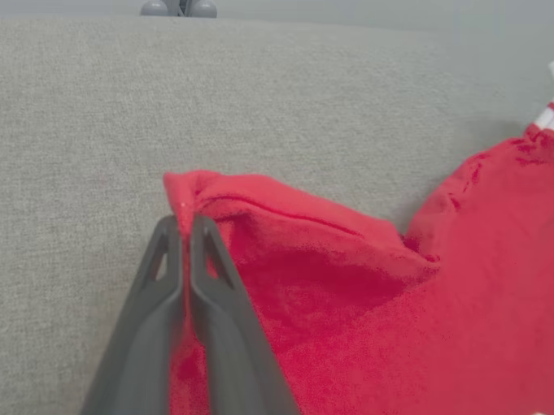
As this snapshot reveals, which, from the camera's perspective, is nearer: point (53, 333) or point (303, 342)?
point (53, 333)

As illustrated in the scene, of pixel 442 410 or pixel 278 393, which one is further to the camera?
pixel 442 410

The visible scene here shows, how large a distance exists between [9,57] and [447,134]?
27.7 centimetres

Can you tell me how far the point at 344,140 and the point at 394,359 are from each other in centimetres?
12.5

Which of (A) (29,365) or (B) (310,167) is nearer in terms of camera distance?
(A) (29,365)

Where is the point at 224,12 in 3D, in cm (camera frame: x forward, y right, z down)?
(60.8, -8.1, -30.3)

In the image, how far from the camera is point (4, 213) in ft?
0.474

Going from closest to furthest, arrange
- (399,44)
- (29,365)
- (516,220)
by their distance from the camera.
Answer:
(29,365)
(516,220)
(399,44)

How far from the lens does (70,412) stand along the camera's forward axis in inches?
4.52

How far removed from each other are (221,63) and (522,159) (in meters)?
0.187

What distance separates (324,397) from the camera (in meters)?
0.144

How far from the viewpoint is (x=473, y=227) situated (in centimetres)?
21.9

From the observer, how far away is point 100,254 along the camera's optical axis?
14.8 cm

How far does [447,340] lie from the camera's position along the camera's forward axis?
17.5 cm

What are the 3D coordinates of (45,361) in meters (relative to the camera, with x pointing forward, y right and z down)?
(0.120, -0.076, 0.052)

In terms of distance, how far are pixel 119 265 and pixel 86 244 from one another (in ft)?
0.053

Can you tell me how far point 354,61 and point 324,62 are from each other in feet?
0.087

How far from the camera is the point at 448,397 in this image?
0.162m

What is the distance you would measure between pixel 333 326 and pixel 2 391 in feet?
0.384

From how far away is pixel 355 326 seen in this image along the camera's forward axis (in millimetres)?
164

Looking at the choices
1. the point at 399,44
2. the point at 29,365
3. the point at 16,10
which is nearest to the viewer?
the point at 29,365

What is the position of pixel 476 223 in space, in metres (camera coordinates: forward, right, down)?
(0.222, 0.097, 0.008)

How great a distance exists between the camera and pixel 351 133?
0.817 feet
